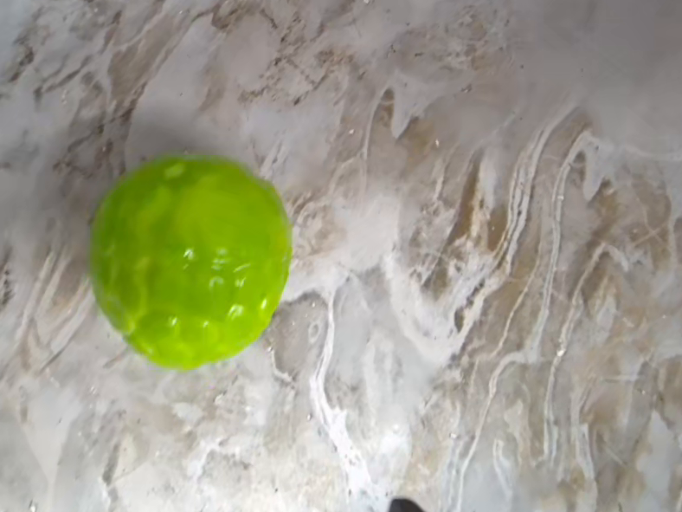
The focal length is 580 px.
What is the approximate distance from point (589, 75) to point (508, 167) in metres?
0.058

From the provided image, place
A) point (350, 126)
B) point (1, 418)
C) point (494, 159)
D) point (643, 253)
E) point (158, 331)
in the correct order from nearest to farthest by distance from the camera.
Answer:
point (158, 331), point (1, 418), point (350, 126), point (494, 159), point (643, 253)

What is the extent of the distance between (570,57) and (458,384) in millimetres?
152

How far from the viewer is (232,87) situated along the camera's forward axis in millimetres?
255

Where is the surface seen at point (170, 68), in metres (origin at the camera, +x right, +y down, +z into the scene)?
(-0.074, -0.077, 0.244)

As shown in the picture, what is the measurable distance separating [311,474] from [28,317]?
136 millimetres

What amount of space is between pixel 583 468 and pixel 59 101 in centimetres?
27.6

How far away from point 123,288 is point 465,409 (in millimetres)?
170

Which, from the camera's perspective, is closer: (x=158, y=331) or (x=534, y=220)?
(x=158, y=331)

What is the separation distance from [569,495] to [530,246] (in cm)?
10.3

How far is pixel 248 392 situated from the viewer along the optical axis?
0.844 ft

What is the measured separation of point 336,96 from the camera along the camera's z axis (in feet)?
0.897

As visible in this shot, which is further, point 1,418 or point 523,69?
point 523,69

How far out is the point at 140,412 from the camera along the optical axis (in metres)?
0.239

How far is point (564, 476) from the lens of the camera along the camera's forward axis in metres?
0.311

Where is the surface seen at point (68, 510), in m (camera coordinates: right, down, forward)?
(-0.111, 0.100, 0.228)

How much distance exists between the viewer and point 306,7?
0.268 meters

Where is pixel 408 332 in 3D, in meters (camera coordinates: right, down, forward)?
(0.025, 0.031, 0.285)

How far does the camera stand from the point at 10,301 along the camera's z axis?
0.218 metres

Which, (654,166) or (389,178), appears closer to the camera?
(389,178)

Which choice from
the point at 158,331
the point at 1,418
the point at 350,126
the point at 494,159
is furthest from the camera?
the point at 494,159

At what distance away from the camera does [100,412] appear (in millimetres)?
233

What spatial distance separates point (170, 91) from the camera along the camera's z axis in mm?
245
